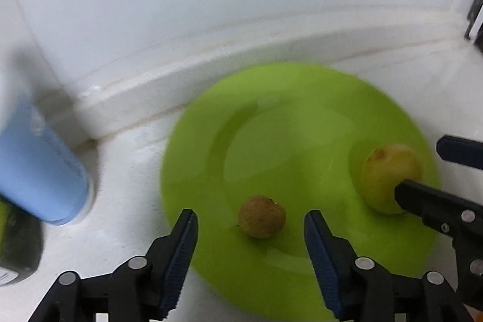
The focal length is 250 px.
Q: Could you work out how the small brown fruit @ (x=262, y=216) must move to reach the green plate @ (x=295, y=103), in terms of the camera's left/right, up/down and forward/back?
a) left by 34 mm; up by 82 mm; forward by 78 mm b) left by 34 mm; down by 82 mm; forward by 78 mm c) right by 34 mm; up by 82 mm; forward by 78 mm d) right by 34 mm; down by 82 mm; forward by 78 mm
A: c) right by 34 mm; up by 82 mm; forward by 78 mm
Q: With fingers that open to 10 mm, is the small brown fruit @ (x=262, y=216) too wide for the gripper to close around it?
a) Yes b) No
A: a) Yes
